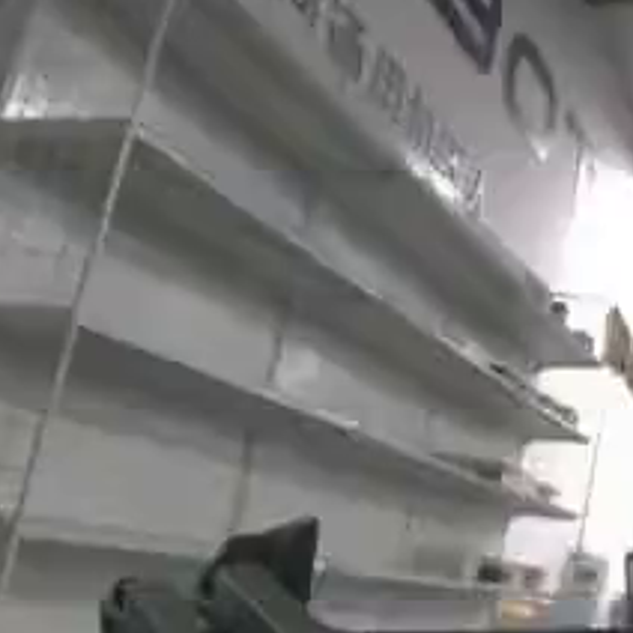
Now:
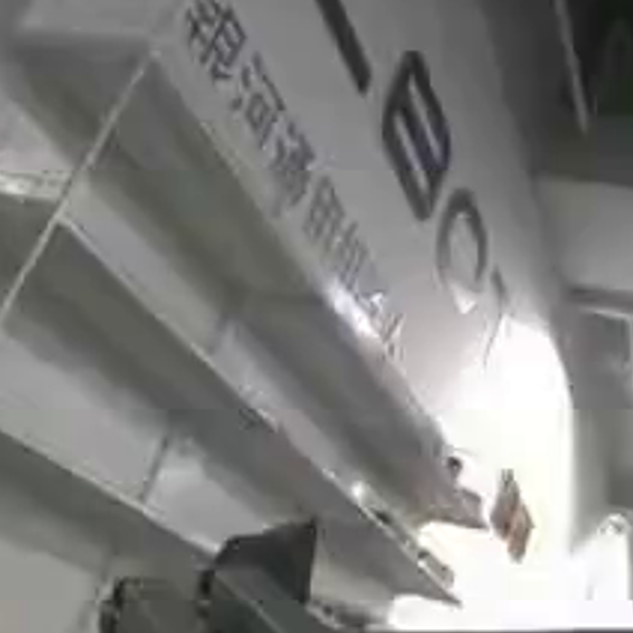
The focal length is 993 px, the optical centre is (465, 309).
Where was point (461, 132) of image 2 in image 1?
out of view
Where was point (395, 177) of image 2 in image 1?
[450, 34]
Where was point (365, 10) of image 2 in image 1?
out of view
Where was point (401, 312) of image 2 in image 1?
[480, 168]
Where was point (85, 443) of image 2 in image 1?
[206, 344]
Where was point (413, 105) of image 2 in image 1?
out of view
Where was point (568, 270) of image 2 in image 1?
out of view
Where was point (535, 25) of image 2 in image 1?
out of view
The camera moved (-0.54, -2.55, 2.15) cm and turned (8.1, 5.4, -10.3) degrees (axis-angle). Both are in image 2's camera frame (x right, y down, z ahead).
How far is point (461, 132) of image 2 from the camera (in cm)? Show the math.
Same point in image 1: out of view, so can't triangulate
Depth by eye ≈ 417.7 cm
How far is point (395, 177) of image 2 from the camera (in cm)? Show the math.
Same point in image 1: (450, 34)
Lens distortion: small
With the camera's turn undone = (450, 34) rotated by (-8.1, -5.4, 10.3) degrees = (394, 172)
Shift in y = 172 - 177 = -5 px, too small to triangulate
Depth by eye ≈ 363.6 cm
